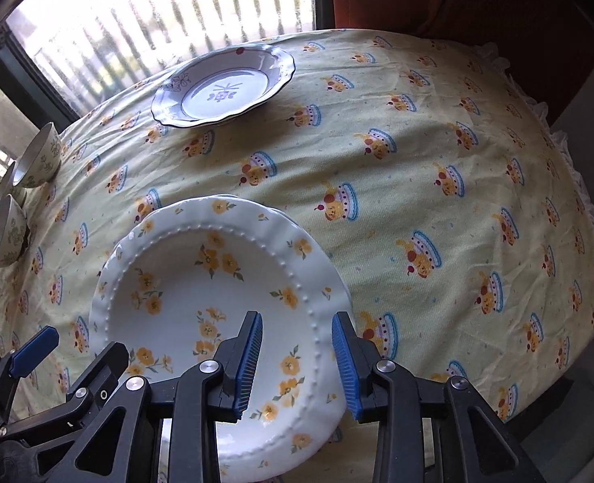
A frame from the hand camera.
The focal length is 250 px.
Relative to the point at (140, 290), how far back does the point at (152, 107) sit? around 2.7in
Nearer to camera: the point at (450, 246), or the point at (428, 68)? the point at (450, 246)
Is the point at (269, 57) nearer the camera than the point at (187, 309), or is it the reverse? the point at (187, 309)
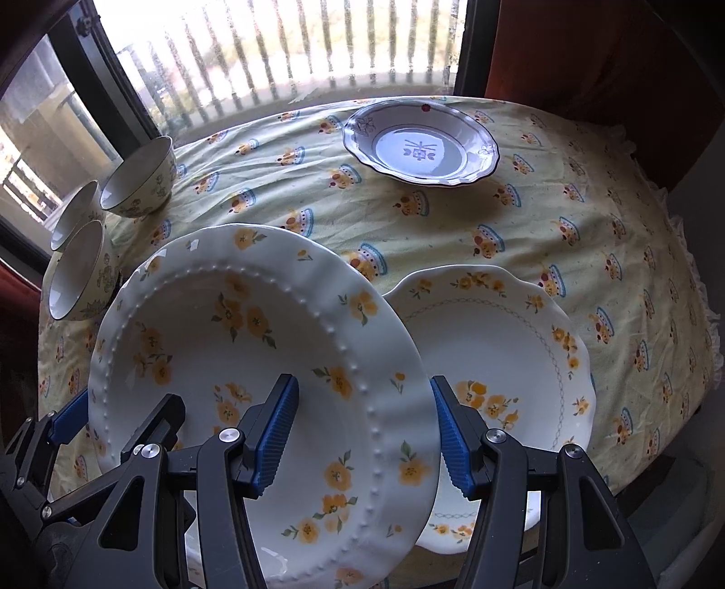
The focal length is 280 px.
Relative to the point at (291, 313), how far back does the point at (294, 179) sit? around 6.8in
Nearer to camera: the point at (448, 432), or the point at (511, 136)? the point at (448, 432)
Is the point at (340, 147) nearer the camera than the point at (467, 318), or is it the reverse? the point at (467, 318)
